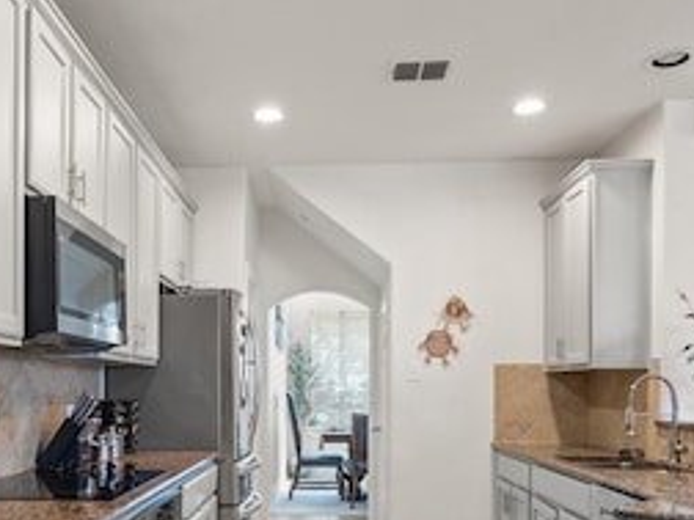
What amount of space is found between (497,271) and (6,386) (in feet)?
10.8

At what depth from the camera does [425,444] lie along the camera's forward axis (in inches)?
189

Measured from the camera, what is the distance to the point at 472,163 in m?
5.15

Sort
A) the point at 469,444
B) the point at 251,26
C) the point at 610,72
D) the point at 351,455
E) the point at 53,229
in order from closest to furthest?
the point at 53,229 < the point at 251,26 < the point at 610,72 < the point at 469,444 < the point at 351,455

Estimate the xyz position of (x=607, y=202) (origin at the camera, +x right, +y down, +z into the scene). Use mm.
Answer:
(1370, -265, 4264)

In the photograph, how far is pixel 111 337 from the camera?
2.56m

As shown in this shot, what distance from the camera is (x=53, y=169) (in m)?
2.38

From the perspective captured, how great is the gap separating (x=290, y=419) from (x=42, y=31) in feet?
21.2

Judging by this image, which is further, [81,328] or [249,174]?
[249,174]

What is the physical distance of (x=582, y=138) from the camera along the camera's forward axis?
4747 mm

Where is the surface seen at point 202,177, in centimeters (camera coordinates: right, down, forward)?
(-100, -52, 506)

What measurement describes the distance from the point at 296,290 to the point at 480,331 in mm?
1879

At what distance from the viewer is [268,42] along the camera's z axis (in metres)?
3.34

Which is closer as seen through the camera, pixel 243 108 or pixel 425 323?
pixel 243 108

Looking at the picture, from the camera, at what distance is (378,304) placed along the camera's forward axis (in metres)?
6.16

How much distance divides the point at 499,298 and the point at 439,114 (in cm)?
137

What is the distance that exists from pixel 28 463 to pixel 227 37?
1970 mm

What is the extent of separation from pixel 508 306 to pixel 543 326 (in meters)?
0.26

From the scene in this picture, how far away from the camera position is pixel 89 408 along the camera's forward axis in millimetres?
2464

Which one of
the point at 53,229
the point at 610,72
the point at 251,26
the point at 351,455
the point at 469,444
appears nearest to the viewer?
the point at 53,229

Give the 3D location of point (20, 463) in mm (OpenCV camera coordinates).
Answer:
(-1308, 812, 2730)

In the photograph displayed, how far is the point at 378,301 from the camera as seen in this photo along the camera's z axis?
6.19 metres

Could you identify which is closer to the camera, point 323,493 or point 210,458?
point 210,458
